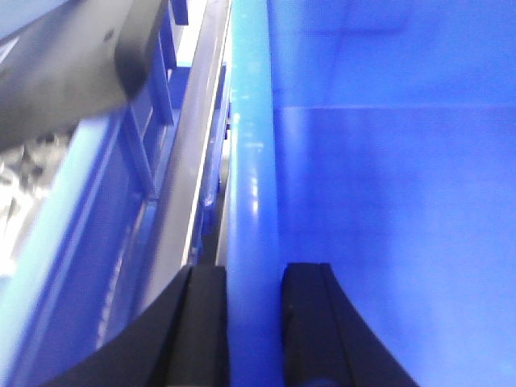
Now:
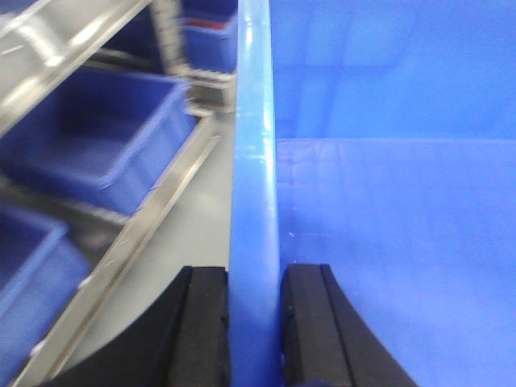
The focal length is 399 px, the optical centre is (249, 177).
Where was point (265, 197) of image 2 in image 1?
moved
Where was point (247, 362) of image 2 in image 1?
moved
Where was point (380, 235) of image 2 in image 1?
[400, 349]
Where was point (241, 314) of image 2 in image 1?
moved
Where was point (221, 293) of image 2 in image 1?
on the gripper
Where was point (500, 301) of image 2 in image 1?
out of view
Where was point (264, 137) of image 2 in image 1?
moved
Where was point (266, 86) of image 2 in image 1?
moved
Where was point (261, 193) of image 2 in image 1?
moved
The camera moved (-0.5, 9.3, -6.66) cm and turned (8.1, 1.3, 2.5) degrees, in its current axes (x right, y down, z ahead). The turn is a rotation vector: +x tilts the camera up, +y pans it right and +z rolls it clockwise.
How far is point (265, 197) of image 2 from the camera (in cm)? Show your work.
In image 1: it moved, so can't triangulate
Estimated depth ≈ 10.9 cm
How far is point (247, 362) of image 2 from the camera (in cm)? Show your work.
In image 1: it moved, so can't triangulate
Estimated depth ≈ 9.8 cm
